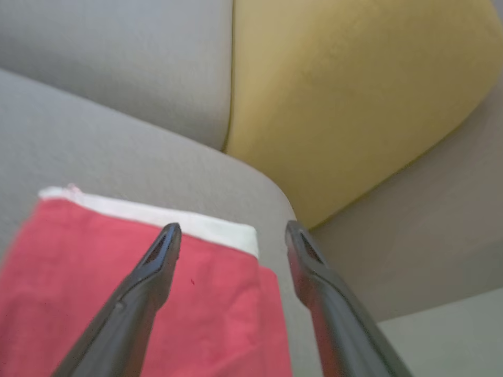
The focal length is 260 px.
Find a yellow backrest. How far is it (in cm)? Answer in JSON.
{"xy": [343, 94], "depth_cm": 37.4}
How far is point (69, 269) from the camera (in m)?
0.180
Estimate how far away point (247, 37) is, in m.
0.561
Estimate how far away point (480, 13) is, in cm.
30.0
